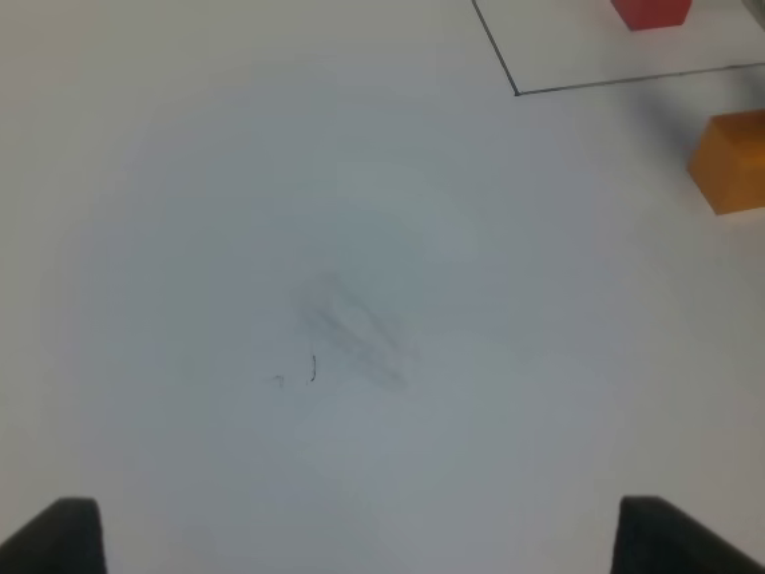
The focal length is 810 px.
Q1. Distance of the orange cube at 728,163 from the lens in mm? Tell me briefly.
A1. The orange cube at 728,163 sits about 448 mm away.

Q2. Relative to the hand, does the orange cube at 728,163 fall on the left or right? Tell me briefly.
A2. right

